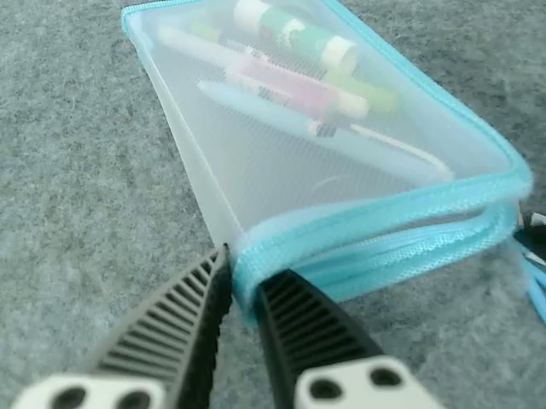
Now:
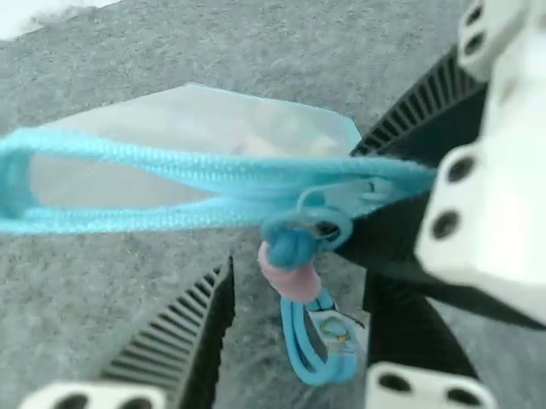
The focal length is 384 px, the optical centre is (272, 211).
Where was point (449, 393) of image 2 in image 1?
on the gripper
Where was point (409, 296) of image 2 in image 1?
on the gripper
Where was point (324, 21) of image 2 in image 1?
out of view
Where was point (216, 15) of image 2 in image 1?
out of view
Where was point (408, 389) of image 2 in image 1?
on the gripper
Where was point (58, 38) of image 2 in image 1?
out of view
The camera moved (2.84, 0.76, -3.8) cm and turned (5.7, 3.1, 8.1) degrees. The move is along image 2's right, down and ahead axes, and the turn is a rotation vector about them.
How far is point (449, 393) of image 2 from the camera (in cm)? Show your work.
Same point in image 1: it moves with the camera, so can't triangulate
Estimated depth ~ 7.2 cm
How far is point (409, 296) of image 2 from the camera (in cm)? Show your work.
Same point in image 1: it moves with the camera, so can't triangulate
Estimated depth ~ 10.5 cm
